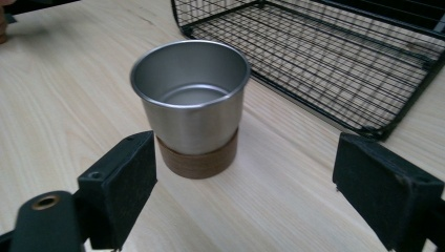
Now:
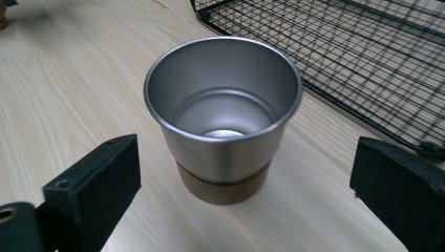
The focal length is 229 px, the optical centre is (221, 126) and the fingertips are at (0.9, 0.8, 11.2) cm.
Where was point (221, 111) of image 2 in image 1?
[195, 101]
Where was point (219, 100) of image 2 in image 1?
[194, 94]
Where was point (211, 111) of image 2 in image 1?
[188, 103]
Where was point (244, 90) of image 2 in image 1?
[212, 84]
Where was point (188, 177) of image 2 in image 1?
[167, 153]
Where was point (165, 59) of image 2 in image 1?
[148, 56]
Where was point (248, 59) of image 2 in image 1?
[214, 58]
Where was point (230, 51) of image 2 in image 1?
[200, 52]
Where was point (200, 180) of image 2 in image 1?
[177, 152]
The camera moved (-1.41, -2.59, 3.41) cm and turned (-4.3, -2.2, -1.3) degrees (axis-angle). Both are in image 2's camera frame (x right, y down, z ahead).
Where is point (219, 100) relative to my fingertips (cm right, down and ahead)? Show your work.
In image 1: (194, 94)
Lens distortion: small
Corrected for the turn = (194, 94) rotated by (4.3, 2.2, 1.3) degrees = (204, 76)
Shift in y = 76 - 100 = -24 px
Pixels from centre = 76 - 126 = -50 px
Depth = (focal length · move down - pixels from centre · move ahead) / shift = (229 · (-2.59) - (-50) · 3.41) / (-24) = (-593.11 - (-170.5)) / (-24) = -422.61 / (-24) = 17.6 cm
Right of the camera = (x - centre x) · depth / focal length = (219 - 221) · 17.6 / 229 = -0.2 cm
Down from the camera = (y - centre y) · depth / focal length = (100 - 126) · 17.6 / 229 = -2.0 cm
From the fingertips = (right, down, depth) - fingertips = (-0.2, -2.0, 17.6) - (0.9, 0.8, 11.2) = (-1.1, -2.8, 6.4) cm
Would closing now pinch that exact spot? no
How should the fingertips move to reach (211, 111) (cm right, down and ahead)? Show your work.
In image 1: (188, 103)
Lens distortion: small
Corrected for the turn = (188, 103) rotated by (4.3, 2.2, 1.3) degrees = (197, 85)
Shift in y = 85 - 111 = -26 px
Pixels from centre = 85 - 126 = -41 px
Depth = (focal length · move down - pixels from centre · move ahead) / shift = (229 · (-2.59) - (-41) · 3.41) / (-26) = (-593.11 - (-139.81)) / (-26) = -453.3 / (-26) = 17.4 cm
Right of the camera = (x - centre x) · depth / focal length = (211 - 221) · 17.4 / 229 = -0.8 cm
Down from the camera = (y - centre y) · depth / focal length = (111 - 126) · 17.4 / 229 = -1.1 cm
From the fingertips = (right, down, depth) - fingertips = (-0.8, -1.1, 17.4) - (0.9, 0.8, 11.2) = (-1.7, -1.9, 6.2) cm
Would closing now pinch that exact spot? no
